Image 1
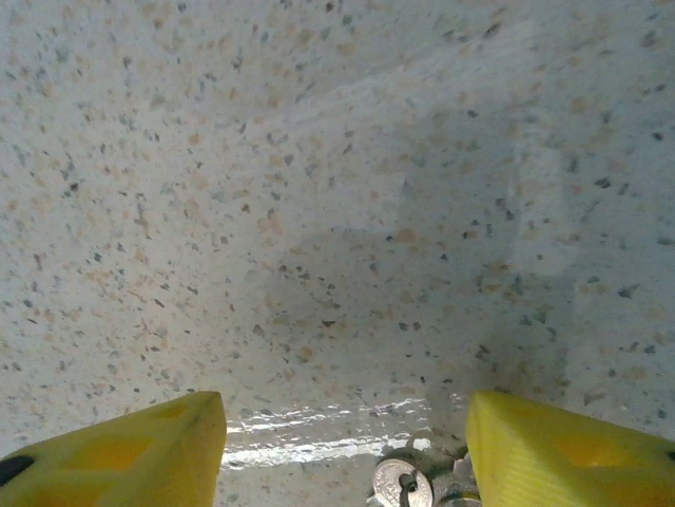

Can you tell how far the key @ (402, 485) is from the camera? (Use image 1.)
Maybe 110 millimetres.
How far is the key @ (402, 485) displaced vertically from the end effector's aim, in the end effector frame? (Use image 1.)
Jog 31 millimetres down.
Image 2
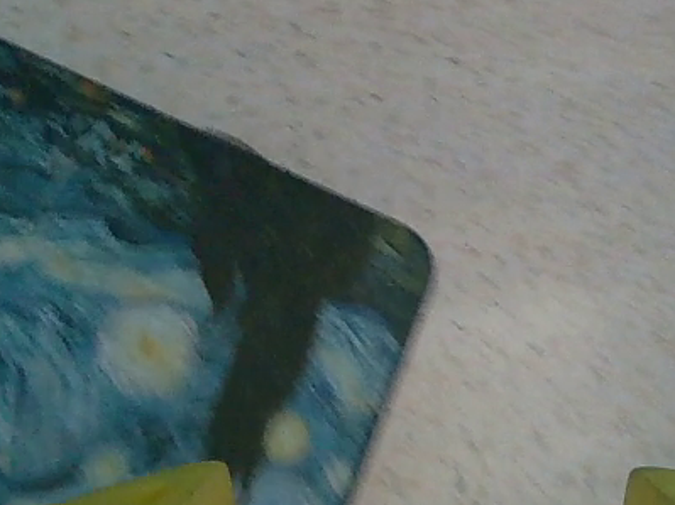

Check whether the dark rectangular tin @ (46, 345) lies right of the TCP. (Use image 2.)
Nope
